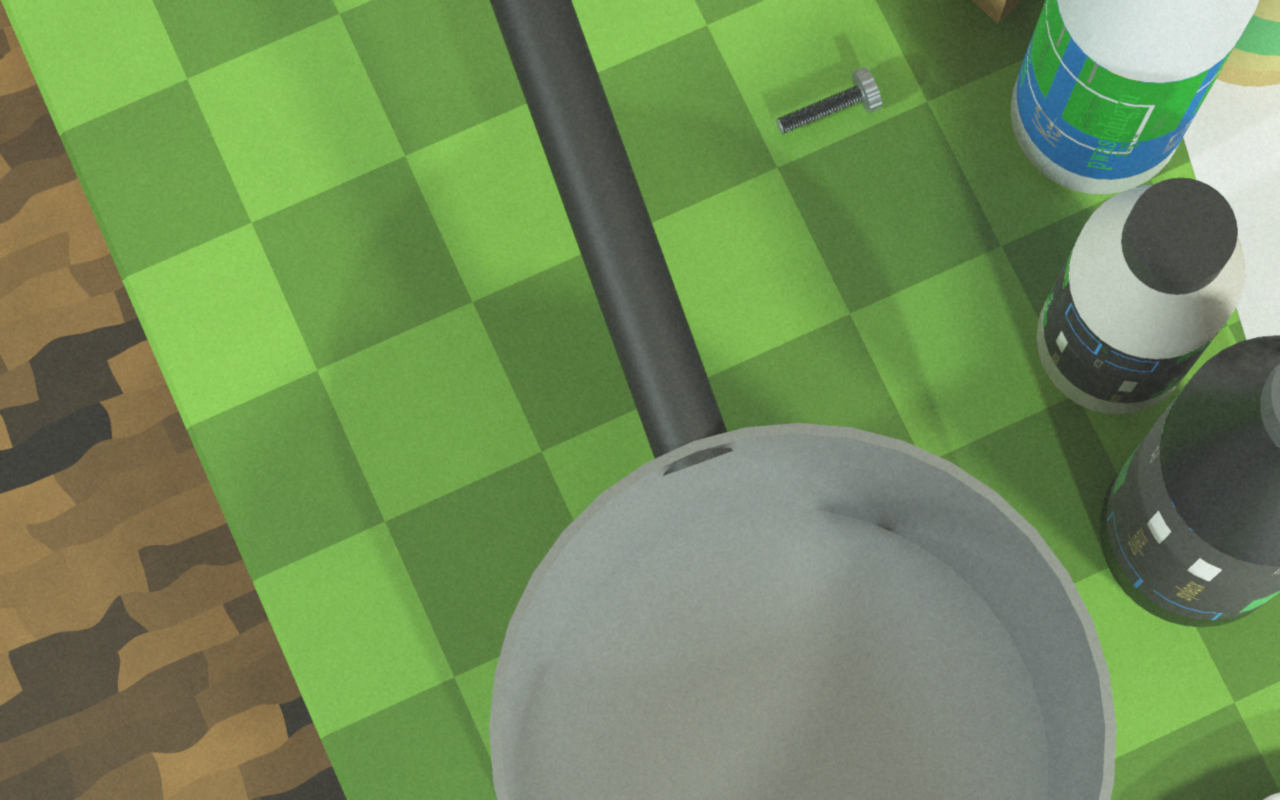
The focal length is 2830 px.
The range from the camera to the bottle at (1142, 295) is 79.2 cm.
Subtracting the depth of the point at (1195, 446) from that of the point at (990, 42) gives 16.7 cm.
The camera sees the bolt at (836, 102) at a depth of 89.9 cm.
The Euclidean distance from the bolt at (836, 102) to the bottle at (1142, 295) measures 14.7 cm.
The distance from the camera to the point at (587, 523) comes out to 78.1 cm.
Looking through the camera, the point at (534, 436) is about 88.3 cm away.
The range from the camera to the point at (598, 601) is 86.7 cm.
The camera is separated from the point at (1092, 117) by 83.9 cm.
